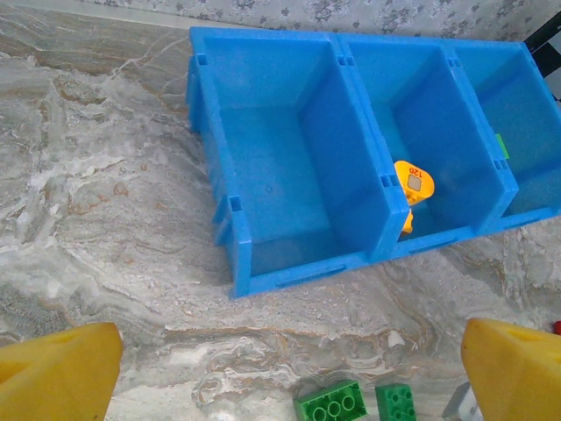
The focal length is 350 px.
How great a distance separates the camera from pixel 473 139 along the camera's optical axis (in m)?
0.390

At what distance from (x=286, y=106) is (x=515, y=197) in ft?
1.218

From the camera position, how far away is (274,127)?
16.96 inches

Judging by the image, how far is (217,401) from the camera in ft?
1.038

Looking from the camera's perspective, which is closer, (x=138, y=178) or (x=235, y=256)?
(x=235, y=256)

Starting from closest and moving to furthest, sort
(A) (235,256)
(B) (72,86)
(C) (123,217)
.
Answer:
(A) (235,256)
(C) (123,217)
(B) (72,86)

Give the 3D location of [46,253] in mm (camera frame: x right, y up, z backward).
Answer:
(-218, -39, -312)

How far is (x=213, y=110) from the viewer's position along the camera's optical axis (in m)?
0.288

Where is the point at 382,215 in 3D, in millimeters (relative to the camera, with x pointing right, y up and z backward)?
(90, -4, -317)

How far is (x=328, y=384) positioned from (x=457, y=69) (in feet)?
1.272

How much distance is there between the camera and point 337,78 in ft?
1.180

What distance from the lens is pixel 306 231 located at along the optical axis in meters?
0.397

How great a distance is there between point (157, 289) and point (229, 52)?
0.786 ft

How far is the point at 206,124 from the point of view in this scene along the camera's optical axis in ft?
1.157

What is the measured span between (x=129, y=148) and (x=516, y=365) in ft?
1.245

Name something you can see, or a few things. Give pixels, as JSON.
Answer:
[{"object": "tray", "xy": [298, 264]}]

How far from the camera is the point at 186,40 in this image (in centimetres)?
43.5

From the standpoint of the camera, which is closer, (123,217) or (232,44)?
(232,44)
